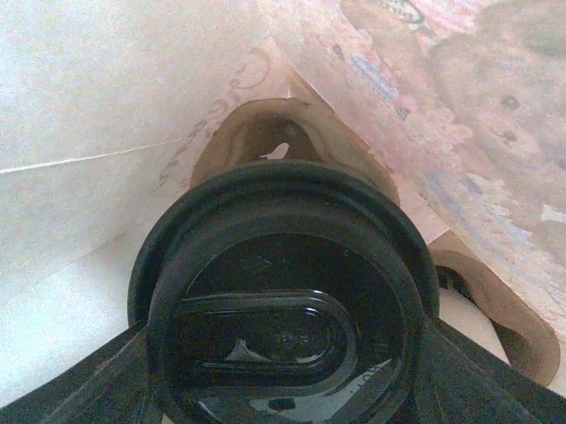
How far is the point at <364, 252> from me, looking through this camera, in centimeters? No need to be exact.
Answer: 8 centimeters
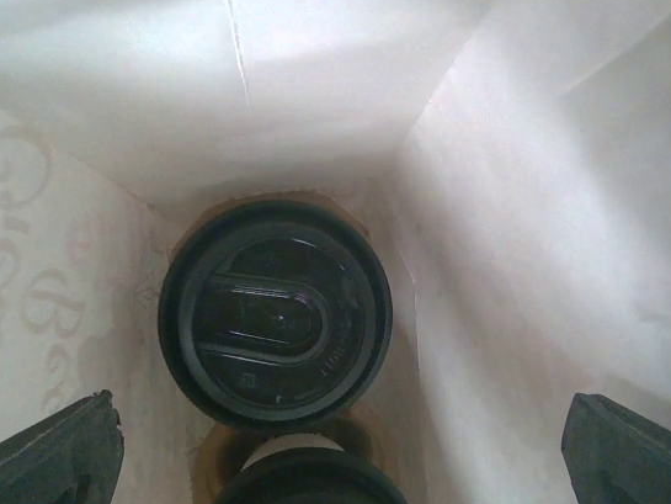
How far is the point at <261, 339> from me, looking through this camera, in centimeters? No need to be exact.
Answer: 17 centimeters
